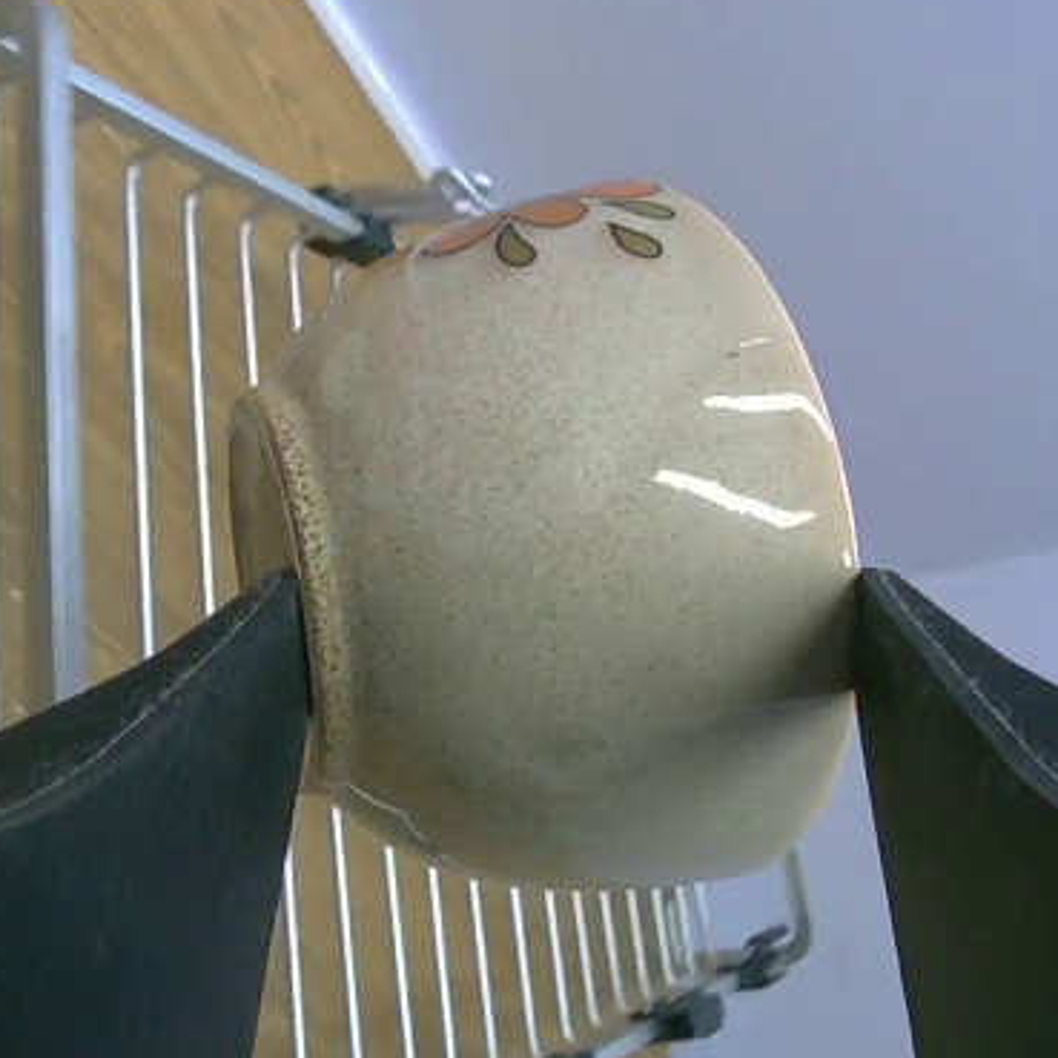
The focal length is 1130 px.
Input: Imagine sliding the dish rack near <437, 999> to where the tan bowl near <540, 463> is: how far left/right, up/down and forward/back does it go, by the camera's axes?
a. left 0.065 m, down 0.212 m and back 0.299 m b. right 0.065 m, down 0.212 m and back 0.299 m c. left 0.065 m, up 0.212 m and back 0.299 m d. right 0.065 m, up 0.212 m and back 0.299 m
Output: d
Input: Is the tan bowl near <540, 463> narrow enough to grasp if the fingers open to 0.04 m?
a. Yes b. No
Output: b
